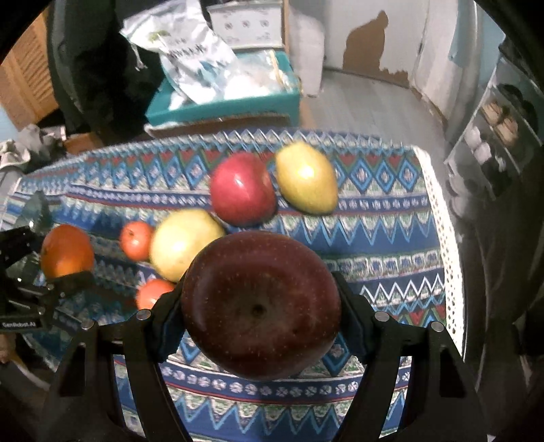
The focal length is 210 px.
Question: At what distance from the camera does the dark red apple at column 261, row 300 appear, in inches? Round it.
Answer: roughly 3 inches

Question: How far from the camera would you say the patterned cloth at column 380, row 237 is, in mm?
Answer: roughly 209 millimetres

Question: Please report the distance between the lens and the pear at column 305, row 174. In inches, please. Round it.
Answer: roughly 8 inches

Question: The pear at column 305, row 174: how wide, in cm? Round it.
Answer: roughly 6 centimetres

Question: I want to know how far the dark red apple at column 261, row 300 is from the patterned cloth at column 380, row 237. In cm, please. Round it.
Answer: roughly 19 centimetres

